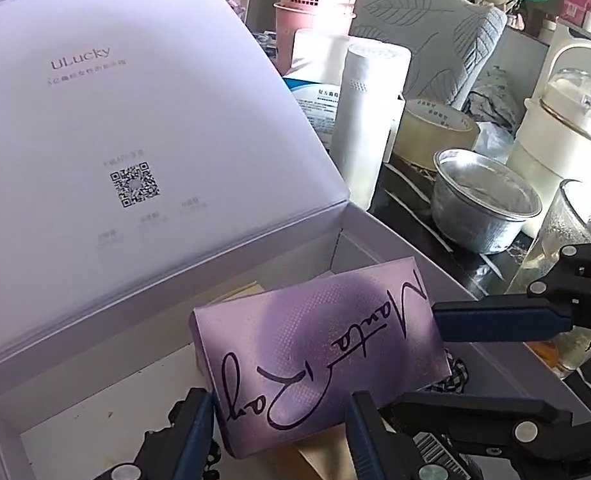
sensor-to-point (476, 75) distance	19.3 inches
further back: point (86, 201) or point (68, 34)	point (68, 34)
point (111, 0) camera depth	7.8 inches
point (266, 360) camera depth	4.7 inches
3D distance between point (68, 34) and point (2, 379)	7.4 inches
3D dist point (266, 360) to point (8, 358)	4.2 inches
